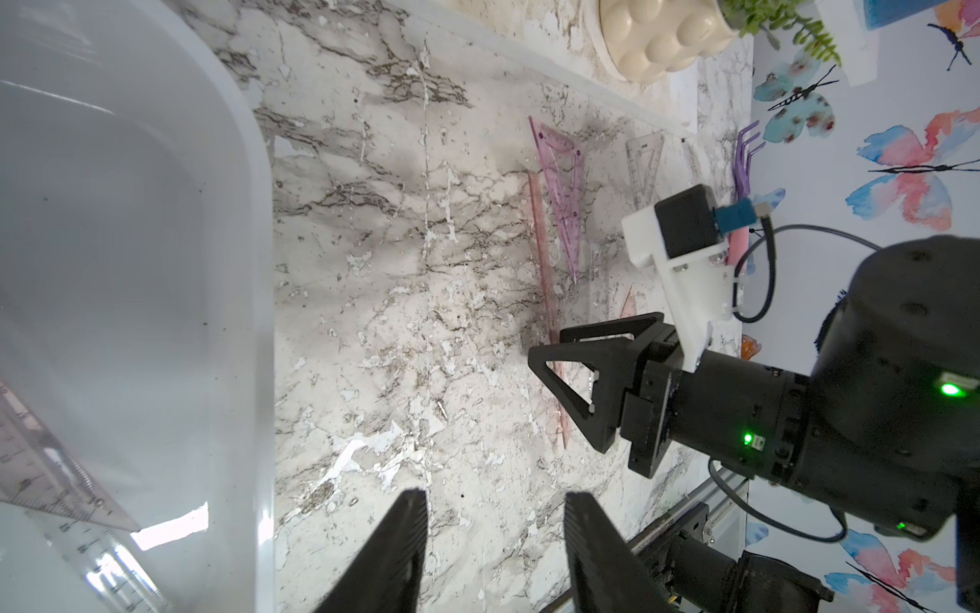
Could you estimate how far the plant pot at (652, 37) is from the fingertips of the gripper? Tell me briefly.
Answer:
Close to 33.5 cm.
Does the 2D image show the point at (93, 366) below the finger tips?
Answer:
No.
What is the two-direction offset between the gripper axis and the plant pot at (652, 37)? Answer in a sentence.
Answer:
In the end effector's frame, pointing the fingers straight at the plant pot at (652, 37) calls for a shift of 12.5 cm to the right and 14.8 cm up.
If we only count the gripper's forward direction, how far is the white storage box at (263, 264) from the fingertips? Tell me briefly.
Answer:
Roughly 4.3 cm.
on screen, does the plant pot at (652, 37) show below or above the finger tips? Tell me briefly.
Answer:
The plant pot at (652, 37) appears above the finger tips in the photo.
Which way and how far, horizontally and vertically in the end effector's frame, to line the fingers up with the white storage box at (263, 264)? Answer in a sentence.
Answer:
Move the gripper 7.4 cm to the left and 5.1 cm up.
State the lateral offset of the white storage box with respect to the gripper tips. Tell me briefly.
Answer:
7.4 cm to the left.
